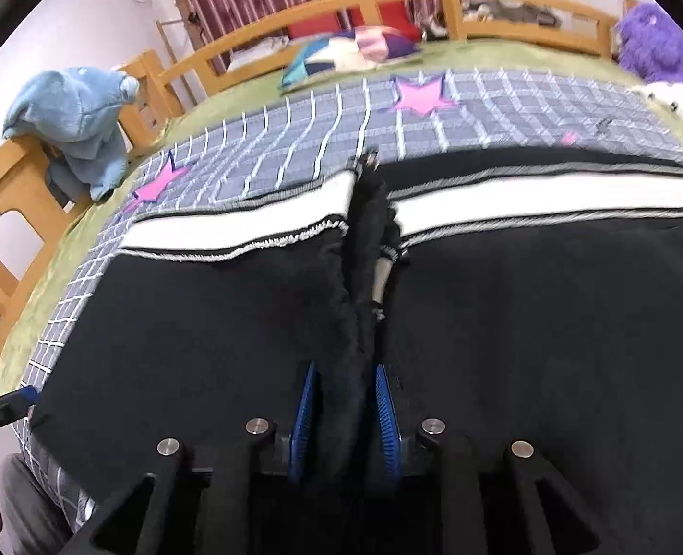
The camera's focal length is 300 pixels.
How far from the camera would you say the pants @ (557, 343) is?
Relative to the camera, the pants @ (557, 343) sit at a depth of 9.8 cm.
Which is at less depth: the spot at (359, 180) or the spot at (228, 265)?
Comparing the spot at (359, 180) and the spot at (228, 265), the smaller distance from the camera belongs to the spot at (359, 180).
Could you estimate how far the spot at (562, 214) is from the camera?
The distance between the camera and the spot at (562, 214) comes out to 13.6 cm.
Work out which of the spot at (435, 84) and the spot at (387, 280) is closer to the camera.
Looking at the spot at (435, 84) and the spot at (387, 280), the camera sits closer to the spot at (387, 280).
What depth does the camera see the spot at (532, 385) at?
Judging by eye, the spot at (532, 385) is 9.3 cm from the camera.
